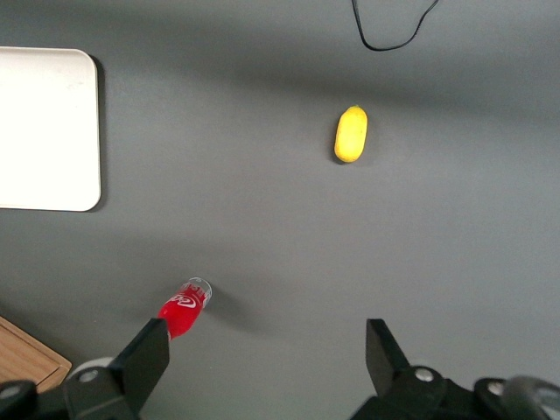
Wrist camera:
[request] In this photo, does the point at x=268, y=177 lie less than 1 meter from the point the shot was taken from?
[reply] Yes
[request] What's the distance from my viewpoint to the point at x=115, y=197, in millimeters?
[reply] 581 millimeters
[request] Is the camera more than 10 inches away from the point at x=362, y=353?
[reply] Yes
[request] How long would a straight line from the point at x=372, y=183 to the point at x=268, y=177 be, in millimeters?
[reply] 172 millimeters
